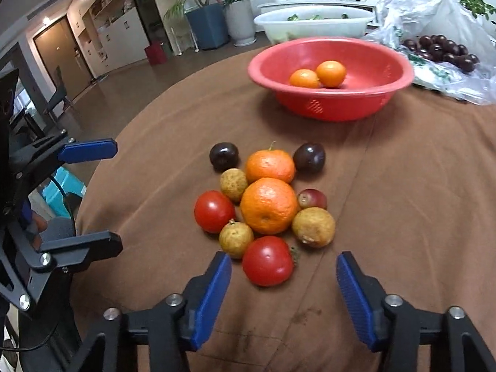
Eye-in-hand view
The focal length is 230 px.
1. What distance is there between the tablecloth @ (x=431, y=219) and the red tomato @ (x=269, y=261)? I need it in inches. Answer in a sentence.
The distance separating the tablecloth @ (x=431, y=219) and the red tomato @ (x=269, y=261) is roughly 5.1 inches.
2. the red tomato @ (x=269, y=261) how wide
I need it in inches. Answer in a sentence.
The red tomato @ (x=269, y=261) has a width of 1.3 inches.
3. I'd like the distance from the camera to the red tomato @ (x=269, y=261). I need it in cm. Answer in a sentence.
The camera is separated from the red tomato @ (x=269, y=261) by 13.4 centimeters.
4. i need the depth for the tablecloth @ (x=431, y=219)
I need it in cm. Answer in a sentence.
The estimated depth of the tablecloth @ (x=431, y=219) from the camera is 15.5 centimeters.
